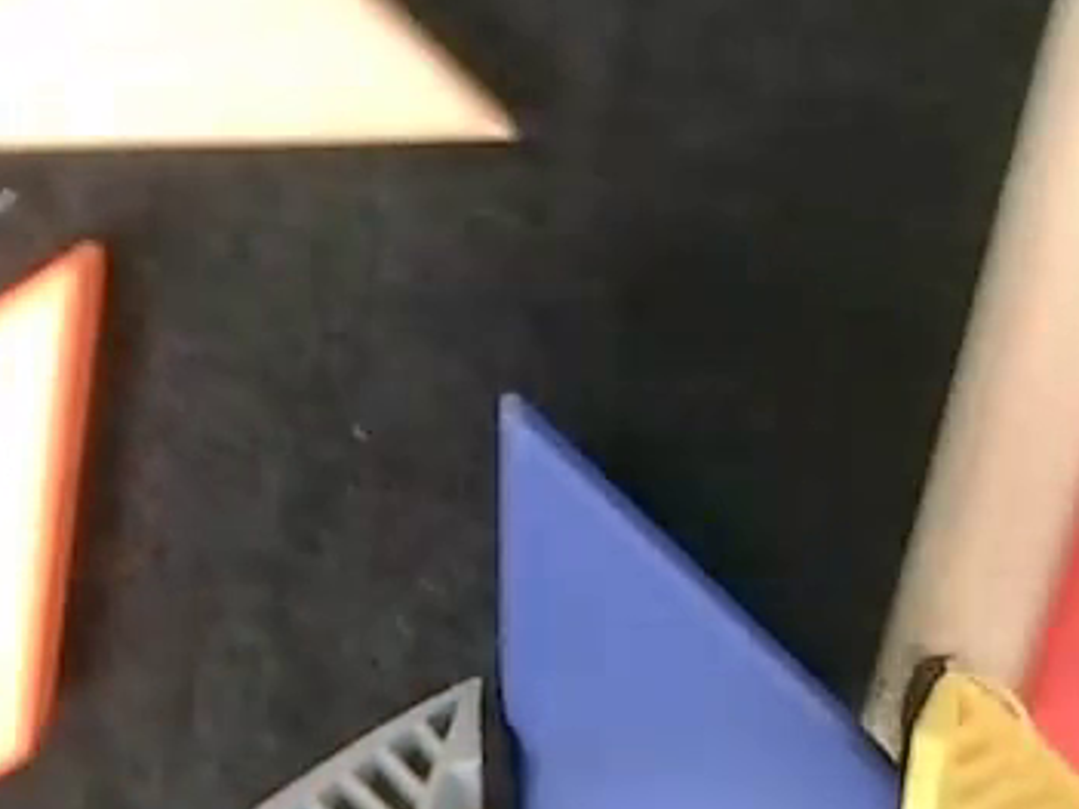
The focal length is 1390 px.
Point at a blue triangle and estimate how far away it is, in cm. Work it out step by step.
Location: (699, 782)
Endpoints: (519, 762), (888, 760)
Size in pixels = √((888 - 519)² + (762 - 760)²) = 369 px
True size ≈ 3.1 cm
Distance from the camera = focal length × true size / size in pixels = 1390 × 3.1 / 369 = 11.7 cm
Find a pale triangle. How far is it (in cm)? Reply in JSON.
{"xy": [164, 4], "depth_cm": 10.0}
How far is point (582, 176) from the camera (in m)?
0.113
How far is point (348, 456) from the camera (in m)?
0.125
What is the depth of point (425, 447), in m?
0.124
